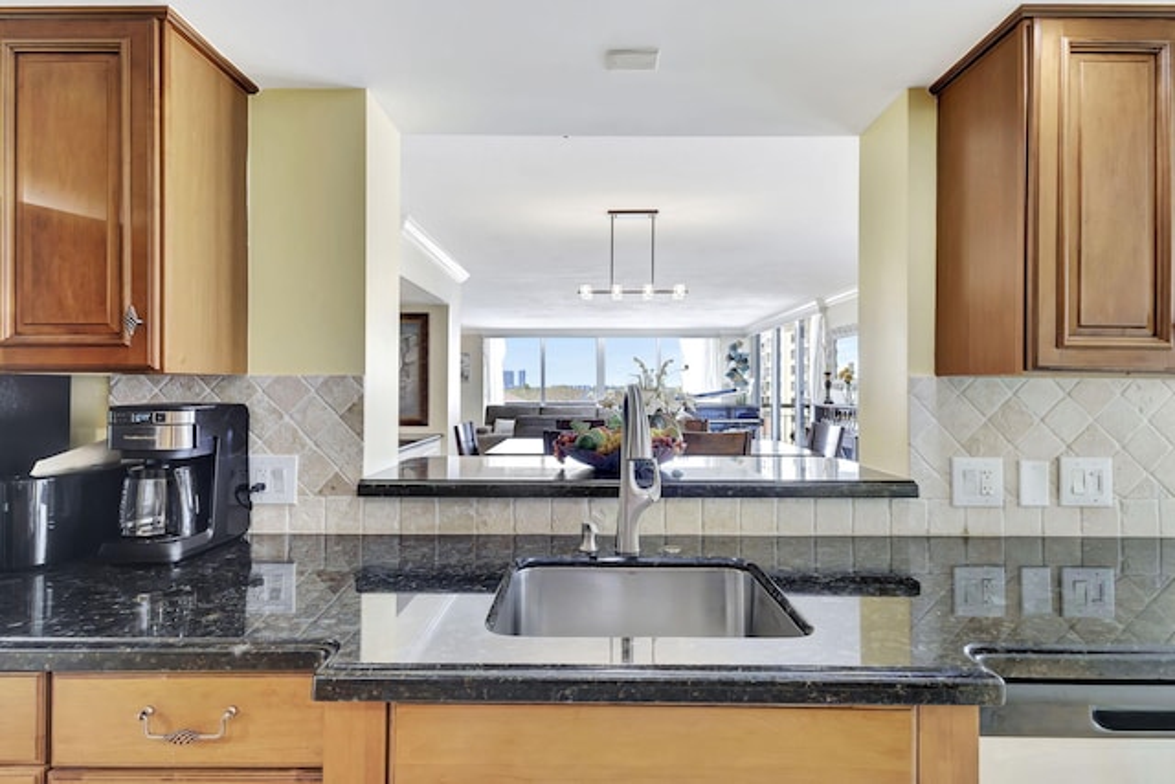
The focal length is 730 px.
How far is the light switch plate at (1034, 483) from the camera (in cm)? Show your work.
Opposite edges: (1034, 459), (1034, 507)
Physical size ≈ 11.5 cm
Size in the image = 507 - 459 = 48 px
Distance = focal length × physical size / size in the image = 730 × 11.5 / 48 = 174.9 cm
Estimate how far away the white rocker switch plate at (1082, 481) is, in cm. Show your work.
Opposite edges: (1058, 481), (1113, 481)
Physical size ≈ 13.4 cm
Size in the image = 1113 - 1058 = 55 px
Distance = focal length × physical size / size in the image = 730 × 13.4 / 55 = 177.9 cm
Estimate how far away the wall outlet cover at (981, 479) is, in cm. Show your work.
Opposite edges: (951, 482), (1004, 482)
Physical size ≈ 12.9 cm
Size in the image = 1004 - 951 = 53 px
Distance = focal length × physical size / size in the image = 730 × 12.9 / 53 = 177.7 cm
